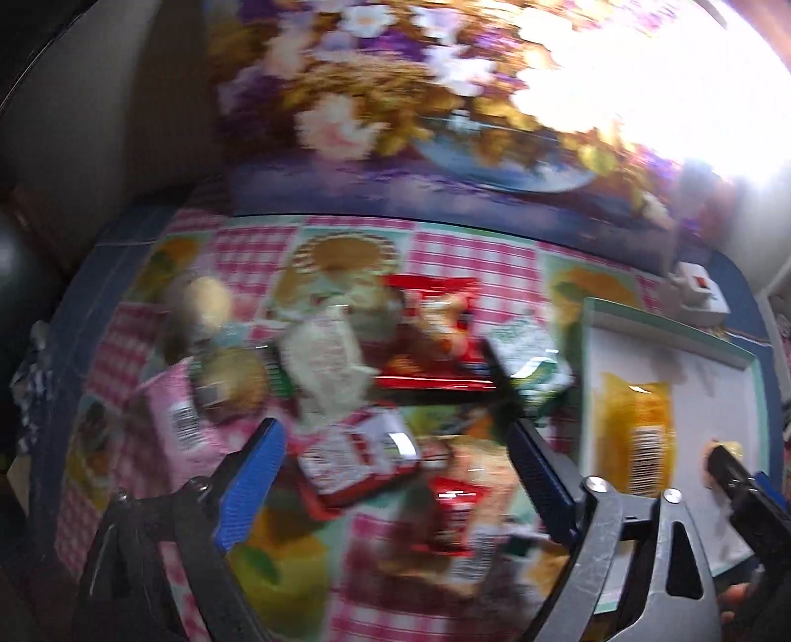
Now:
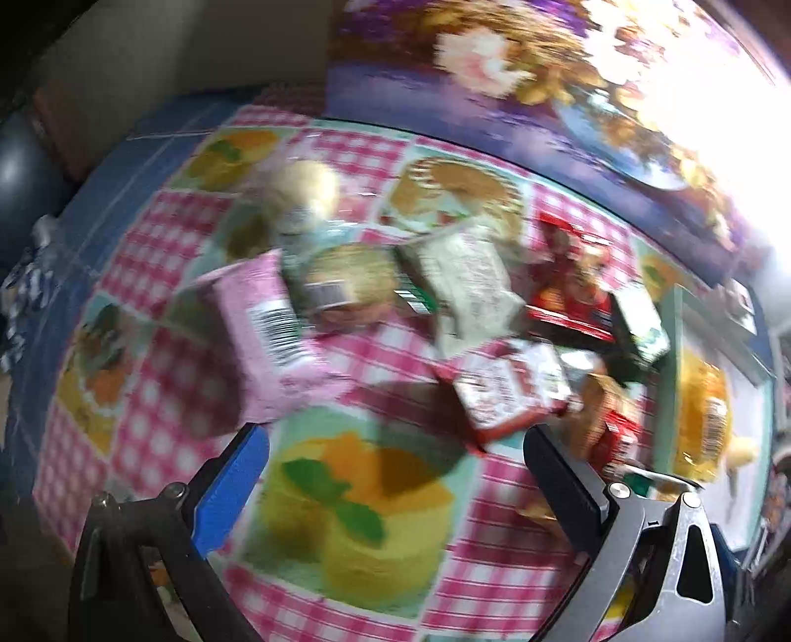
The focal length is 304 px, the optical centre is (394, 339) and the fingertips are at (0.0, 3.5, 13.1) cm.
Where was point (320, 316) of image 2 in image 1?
[211, 411]
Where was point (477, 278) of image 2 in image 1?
[328, 359]
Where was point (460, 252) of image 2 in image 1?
[312, 338]
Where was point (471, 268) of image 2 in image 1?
[322, 351]
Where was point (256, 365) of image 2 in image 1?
[172, 450]
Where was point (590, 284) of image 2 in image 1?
[439, 341]
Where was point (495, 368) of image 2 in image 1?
[334, 441]
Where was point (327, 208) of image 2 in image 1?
[219, 316]
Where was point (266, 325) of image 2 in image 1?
[176, 421]
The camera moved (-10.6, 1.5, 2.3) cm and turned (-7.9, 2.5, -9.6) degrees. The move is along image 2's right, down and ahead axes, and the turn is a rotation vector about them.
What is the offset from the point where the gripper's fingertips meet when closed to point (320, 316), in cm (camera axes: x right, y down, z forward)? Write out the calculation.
Same point in image 1: (211, 411)
Lens distortion: too large to triangulate
Depth by eye ≈ 15.9 cm
Right of the camera = (x - centre x) * depth / focal length = (320 - 394) * 15.9 / 304 = -3.9 cm
Down from the camera = (y - centre y) * depth / focal length = (316 - 339) * 15.9 / 304 = -1.2 cm
From the fingertips = (right, down, depth) - fingertips = (-3.9, -1.2, 15.9) - (0.0, 3.5, 13.1) = (-3.9, -4.7, 2.8) cm
Between the fingers? no
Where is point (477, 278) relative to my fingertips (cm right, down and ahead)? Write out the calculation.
Same point in image 1: (328, 359)
Lens distortion: small
Without the rotation = (328, 359) rotated by (7.9, -2.5, 9.6) degrees = (315, 305)
Shift in x = 315 - 477 = -162 px
Pixels from centre = 315 - 394 = -79 px
Depth = (focal length * move right - pixels from centre * move ahead) / shift = (304 * (-10.6) - (-79) * 2.3) / (-162) = (-3222.4 - (-181.7)) / (-162) = -3040.7 / (-162) = 18.8 cm
Right of the camera ≈ 5.4 cm
Down from the camera ≈ -3.9 cm
From the fingertips = (right, down, depth) - fingertips = (5.4, -3.9, 18.8) - (0.0, 3.5, 13.1) = (5.4, -7.4, 5.7) cm
Between the fingers? no
